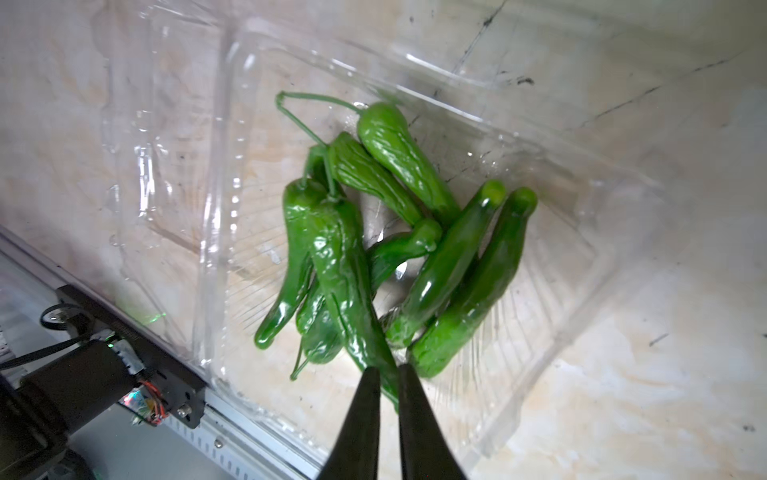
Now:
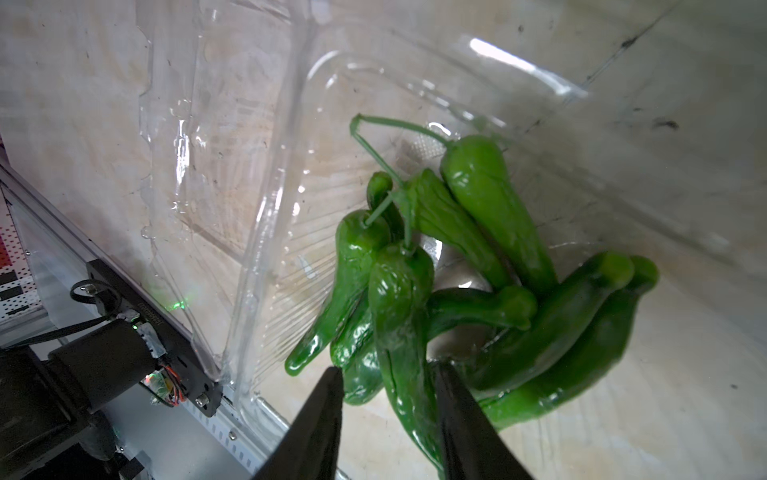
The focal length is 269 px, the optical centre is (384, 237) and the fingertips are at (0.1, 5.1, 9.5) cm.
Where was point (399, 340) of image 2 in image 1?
[339, 280]
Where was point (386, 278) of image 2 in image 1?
[319, 223]
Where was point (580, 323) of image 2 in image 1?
[476, 241]
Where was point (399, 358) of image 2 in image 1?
[344, 299]
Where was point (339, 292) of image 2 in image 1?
[293, 257]
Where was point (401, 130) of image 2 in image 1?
[327, 108]
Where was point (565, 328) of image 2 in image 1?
[465, 246]
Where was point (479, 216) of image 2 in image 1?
[391, 167]
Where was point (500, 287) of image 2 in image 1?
[415, 223]
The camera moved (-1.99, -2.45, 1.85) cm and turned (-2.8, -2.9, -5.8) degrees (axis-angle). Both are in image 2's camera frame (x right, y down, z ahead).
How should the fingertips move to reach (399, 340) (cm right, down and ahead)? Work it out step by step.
In image 1: (339, 280)
Lens distortion: small
Corrected for the turn = (339, 280) rotated by (2.8, 2.9, 5.8) degrees = (350, 262)
Parallax in y = 262 - 340 = -78 px
Pixels from centre = 262 - 237 = 25 px
Depth = (focal length * move down - pixels from centre * move ahead) / parallax = (269 * (-2.45) - 25 * 1.85) / (-78) = (-659.05 - 46.25) / (-78) = -705.3 / (-78) = 9.0 cm
Right of the camera: about 0.5 cm
Down from the camera: about 3.2 cm
Offset = (right, down, depth) - fingertips = (0.5, 3.2, 9.0) - (0.1, 5.1, 9.5) = (0.4, -1.9, -0.5) cm
Would closing now pinch that exact spot? no
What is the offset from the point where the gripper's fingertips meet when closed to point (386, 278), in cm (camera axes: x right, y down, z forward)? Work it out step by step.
In image 1: (319, 223)
Lens distortion: small
Corrected for the turn = (319, 223) rotated by (2.8, 2.9, 5.8) degrees = (335, 204)
Parallax in y = 204 - 278 = -74 px
Pixels from centre = 204 - 237 = -33 px
Depth = (focal length * move down - pixels from centre * move ahead) / parallax = (269 * (-2.45) - (-33) * 1.85) / (-74) = (-659.05 - (-61.05)) / (-74) = -598 / (-74) = 8.1 cm
Right of the camera = (x - centre x) * depth / focal length = (386 - 384) * 8.1 / 269 = 0.1 cm
Down from the camera = (y - centre y) * depth / focal length = (278 - 237) * 8.1 / 269 = 1.2 cm
Offset = (right, down, depth) - fingertips = (0.1, 1.2, 8.1) - (0.1, 5.1, 9.5) = (0.0, -3.9, -1.4) cm
Would closing now pinch that exact spot? no
